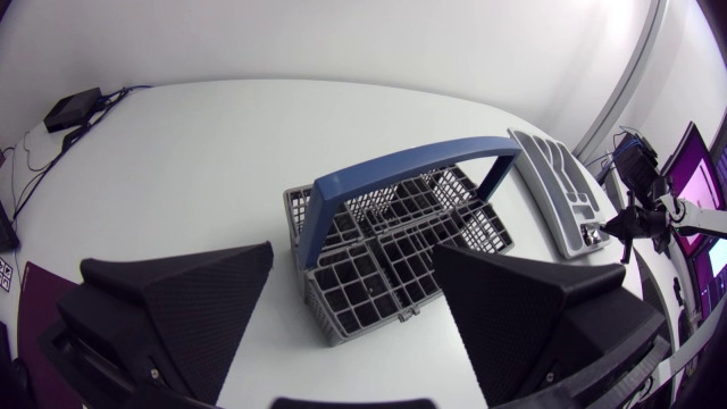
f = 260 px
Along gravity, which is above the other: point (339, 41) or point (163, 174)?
point (339, 41)
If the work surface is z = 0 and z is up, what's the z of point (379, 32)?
15.1 cm
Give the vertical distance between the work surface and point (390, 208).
11.8 cm
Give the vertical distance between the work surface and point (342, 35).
13.0 cm
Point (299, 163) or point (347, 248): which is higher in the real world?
point (347, 248)
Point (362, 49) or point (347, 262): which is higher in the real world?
point (347, 262)
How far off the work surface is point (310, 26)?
14.6 cm
